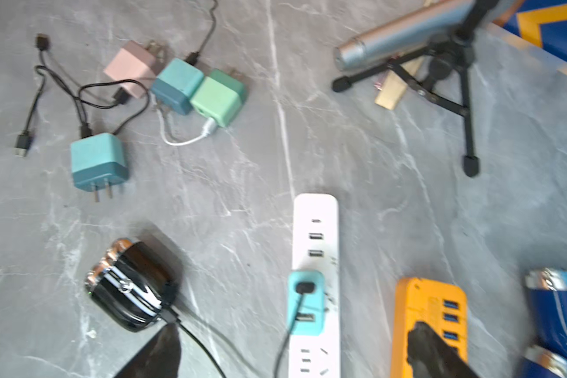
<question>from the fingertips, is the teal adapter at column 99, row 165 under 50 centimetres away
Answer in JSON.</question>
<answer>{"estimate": true}</answer>
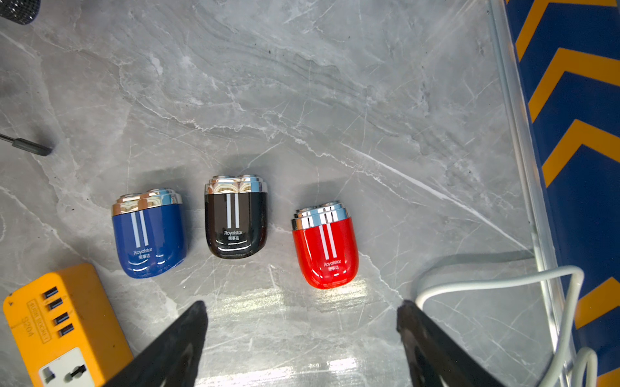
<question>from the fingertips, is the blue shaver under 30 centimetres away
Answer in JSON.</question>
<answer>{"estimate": true}</answer>
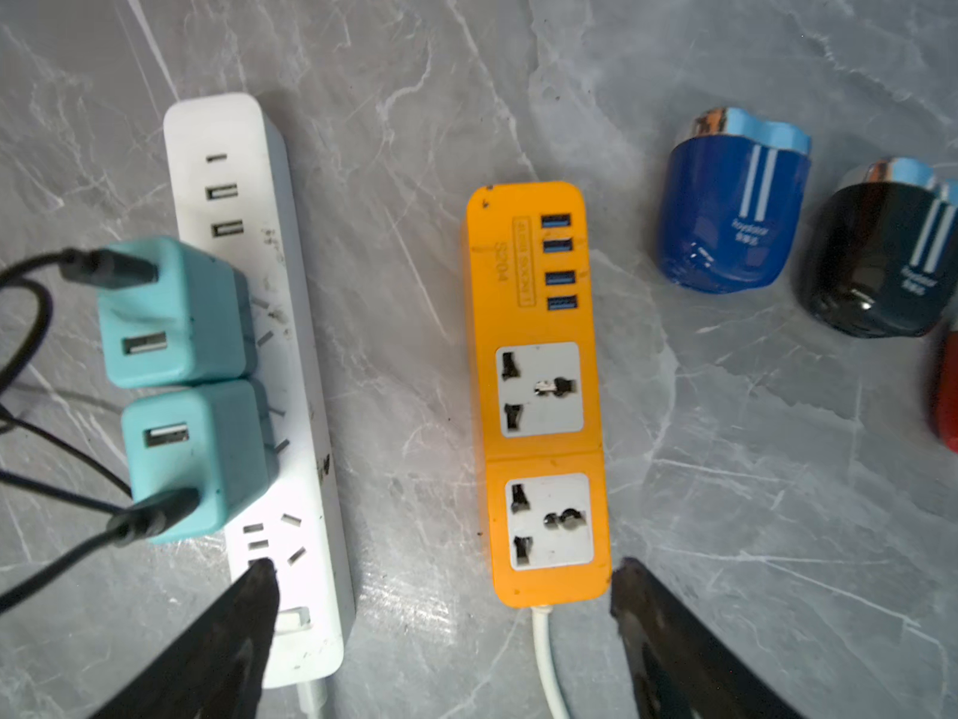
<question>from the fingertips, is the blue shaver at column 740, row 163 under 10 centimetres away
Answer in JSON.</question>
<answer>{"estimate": false}</answer>
